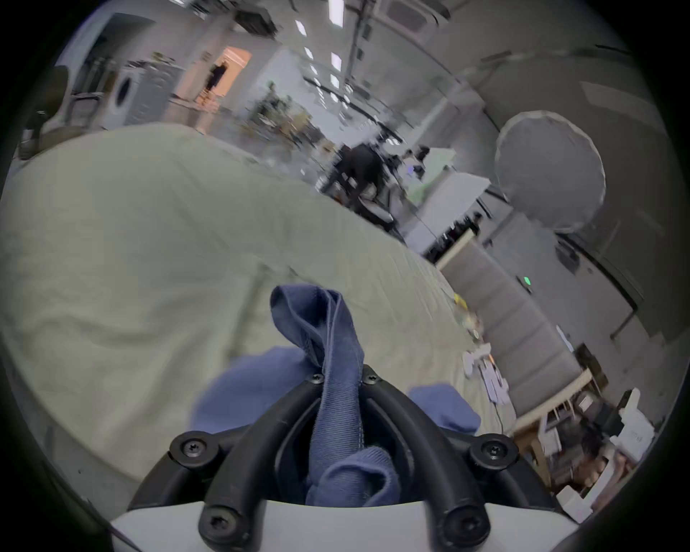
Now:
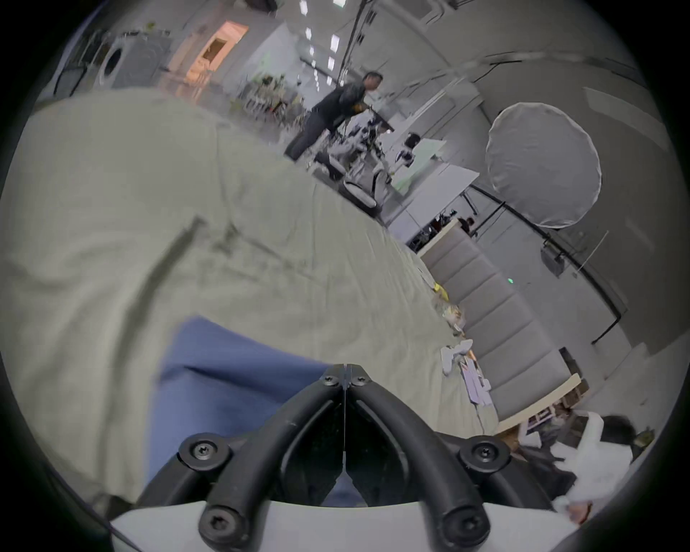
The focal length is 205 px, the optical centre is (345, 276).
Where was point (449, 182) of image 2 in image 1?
[461, 191]
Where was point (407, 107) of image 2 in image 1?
[413, 117]
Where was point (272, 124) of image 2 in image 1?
[283, 144]
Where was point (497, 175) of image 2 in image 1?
[506, 186]
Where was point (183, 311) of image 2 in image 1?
[271, 344]
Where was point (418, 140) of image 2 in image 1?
[427, 152]
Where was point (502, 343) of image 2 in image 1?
[519, 347]
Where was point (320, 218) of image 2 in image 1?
[352, 247]
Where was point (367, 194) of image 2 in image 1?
[384, 210]
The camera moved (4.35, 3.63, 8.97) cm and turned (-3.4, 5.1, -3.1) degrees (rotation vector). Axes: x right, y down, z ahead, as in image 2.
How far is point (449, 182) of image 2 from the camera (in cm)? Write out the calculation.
In image 1: (461, 191)
Lens distortion: too large to triangulate
Estimated depth: about 277.7 cm
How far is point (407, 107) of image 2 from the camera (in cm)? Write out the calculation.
In image 1: (413, 117)
Lens distortion: too large to triangulate
Estimated depth: about 533.9 cm
